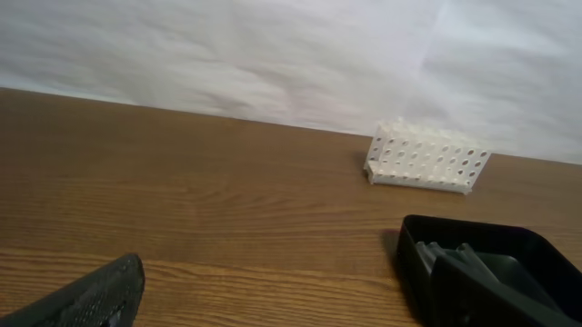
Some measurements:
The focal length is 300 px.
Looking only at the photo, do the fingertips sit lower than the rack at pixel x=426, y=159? yes
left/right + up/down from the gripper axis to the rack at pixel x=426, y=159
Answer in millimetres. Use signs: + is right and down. (216, 128)
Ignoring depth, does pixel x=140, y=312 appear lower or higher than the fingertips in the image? lower
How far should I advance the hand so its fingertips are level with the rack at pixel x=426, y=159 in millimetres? 362
